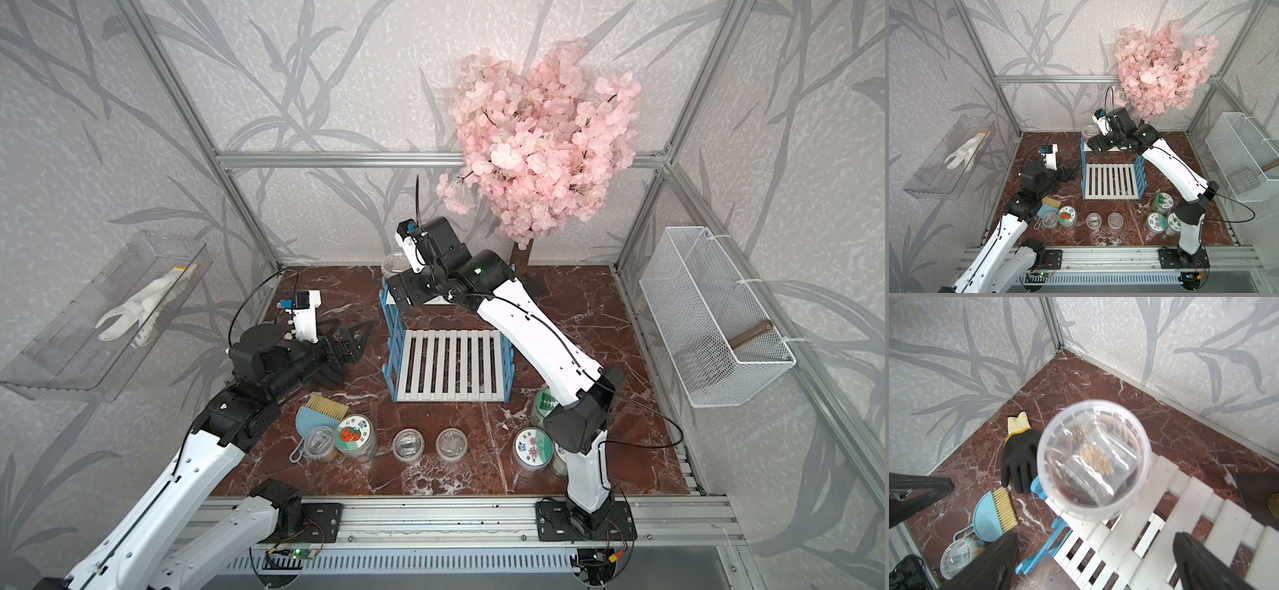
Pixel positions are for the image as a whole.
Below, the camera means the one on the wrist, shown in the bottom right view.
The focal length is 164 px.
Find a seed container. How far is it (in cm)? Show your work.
Pixel: (1093, 459)
Endpoints: (1036, 457), (1150, 462)
Size in pixels = √((1150 - 1036)² + (462 - 457)²) = 114 px
Actual size ≈ 6.4 cm
Depth = focal length · actual size / size in pixels = 164 · 6.4 / 114 = 9.2 cm
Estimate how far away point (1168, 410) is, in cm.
49.7
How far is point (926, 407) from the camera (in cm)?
46.3
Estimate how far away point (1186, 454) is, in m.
0.441
